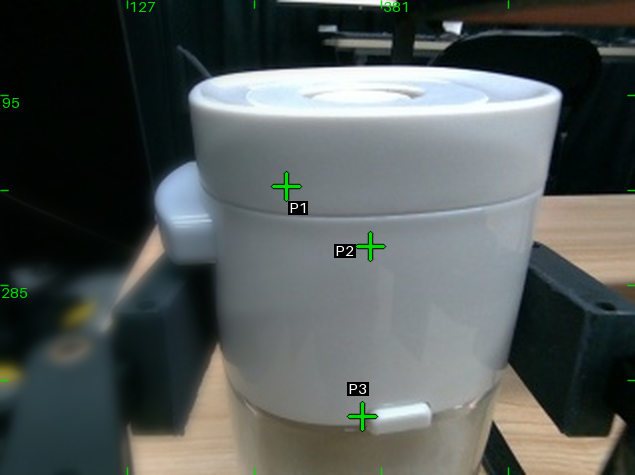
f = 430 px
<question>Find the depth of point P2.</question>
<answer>The depth at point P2 is 64 millimeters.</answer>
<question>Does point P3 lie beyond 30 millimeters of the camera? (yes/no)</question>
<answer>Yes</answer>
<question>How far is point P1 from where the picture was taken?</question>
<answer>Point P1 sits 63 millimeters from the camera.</answer>
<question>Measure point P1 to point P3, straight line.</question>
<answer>A string stretched from point P1 to point P3 would measure 42 millimeters.</answer>
